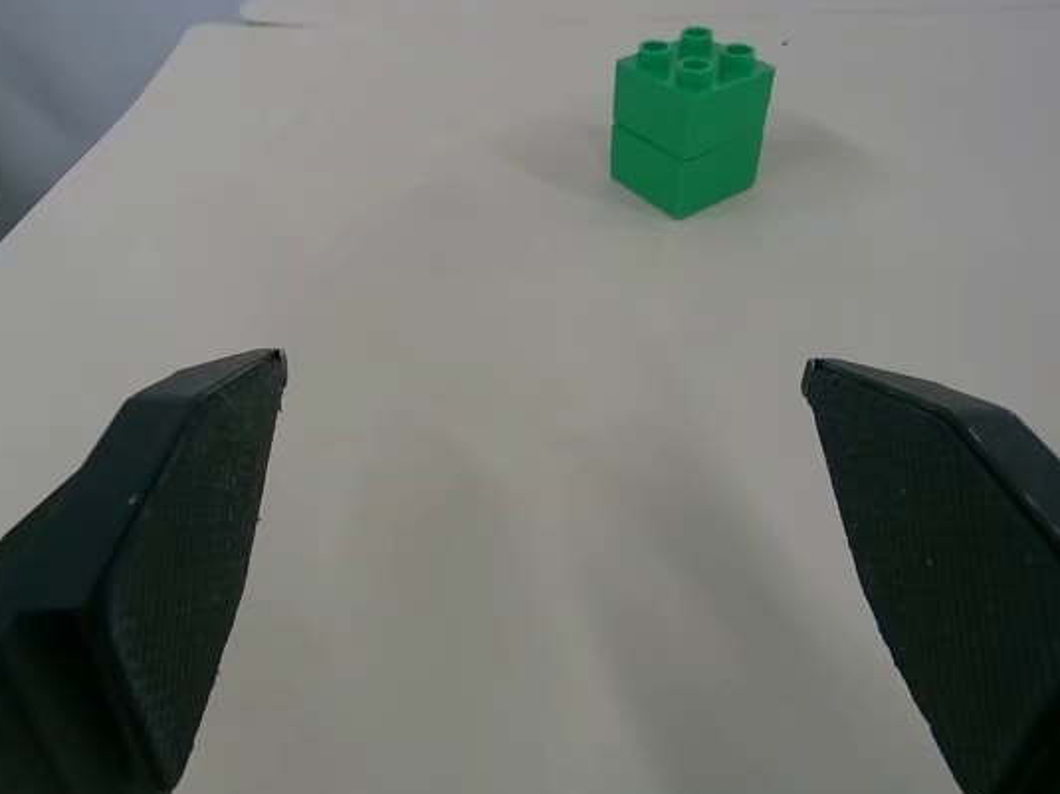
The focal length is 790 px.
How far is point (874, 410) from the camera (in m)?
0.086
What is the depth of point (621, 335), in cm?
17.7
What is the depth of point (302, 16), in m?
0.370
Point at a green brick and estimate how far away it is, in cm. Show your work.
Pixel: (688, 94)
Opposite edges: (619, 63), (764, 122)
Apparent size = sqrt((764 - 619)^2 + (122 - 63)^2) = 157 px
True size: about 4.3 cm
Depth = focal length * true size / apparent size = 790 * 4.3 / 157 = 21.6 cm
